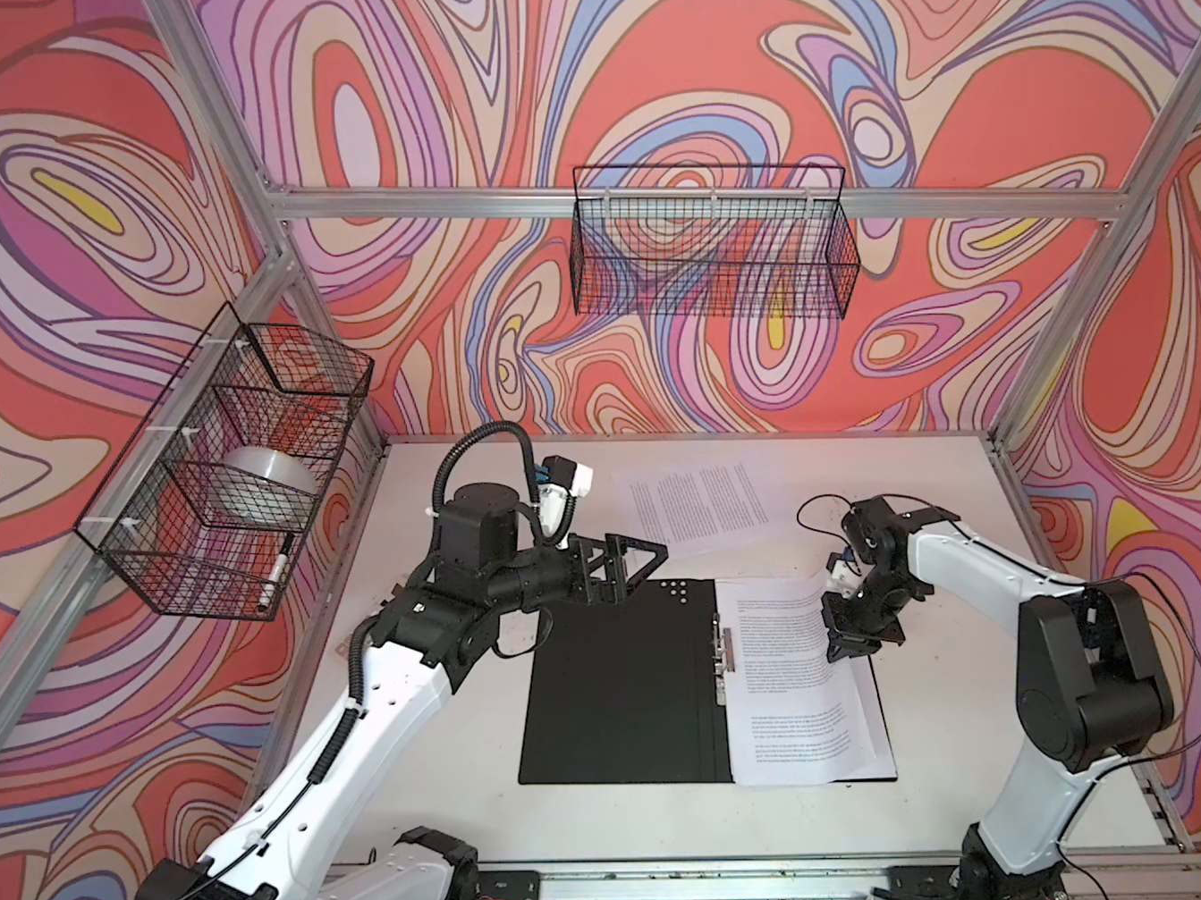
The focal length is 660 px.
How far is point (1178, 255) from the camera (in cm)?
85.7
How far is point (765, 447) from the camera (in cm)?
127.4
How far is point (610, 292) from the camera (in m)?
1.059
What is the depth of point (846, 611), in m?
0.838
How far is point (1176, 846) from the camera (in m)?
0.816
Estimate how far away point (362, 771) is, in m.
0.451
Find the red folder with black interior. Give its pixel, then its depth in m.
(635, 688), 0.919 m
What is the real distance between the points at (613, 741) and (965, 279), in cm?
88.9
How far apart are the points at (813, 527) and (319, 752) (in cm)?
64.8
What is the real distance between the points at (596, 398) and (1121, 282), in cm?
84.5
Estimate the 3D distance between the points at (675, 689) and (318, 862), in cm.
54.9
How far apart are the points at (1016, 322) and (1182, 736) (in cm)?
66.2
